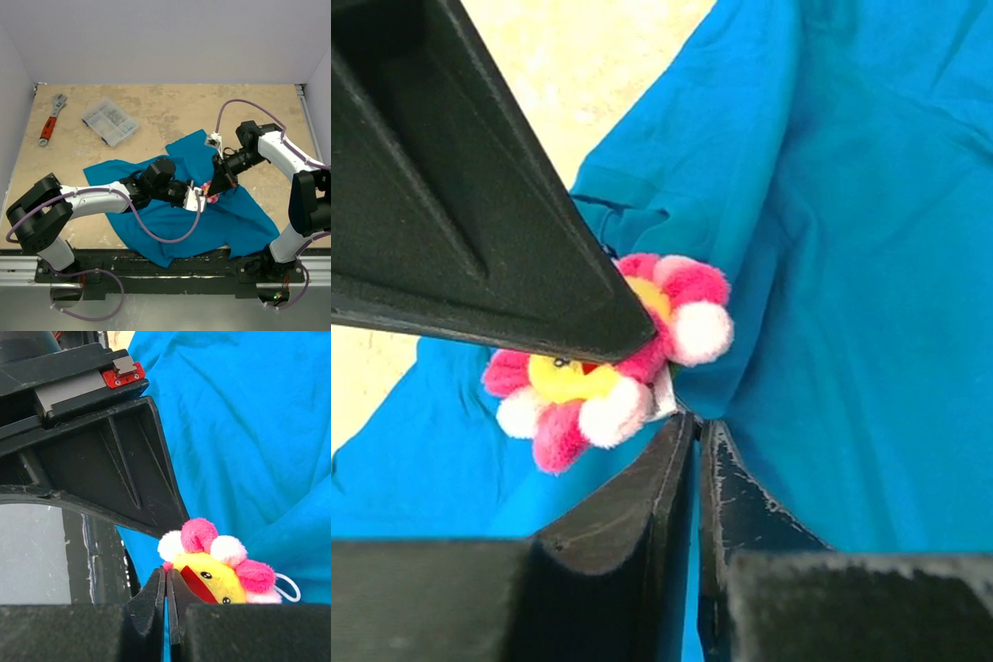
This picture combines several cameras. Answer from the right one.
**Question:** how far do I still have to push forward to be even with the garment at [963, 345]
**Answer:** The fingertips would come level with the garment at [963, 345] after a forward move of 6.3 cm.

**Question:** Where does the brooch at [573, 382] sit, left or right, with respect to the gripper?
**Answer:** Compared with the jaws, the brooch at [573, 382] is off to the left.

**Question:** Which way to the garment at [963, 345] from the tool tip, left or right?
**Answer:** From the hand's current position, the garment at [963, 345] is to the right.

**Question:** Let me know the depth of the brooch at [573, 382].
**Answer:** The image puts the brooch at [573, 382] at a depth of 13.4 cm.

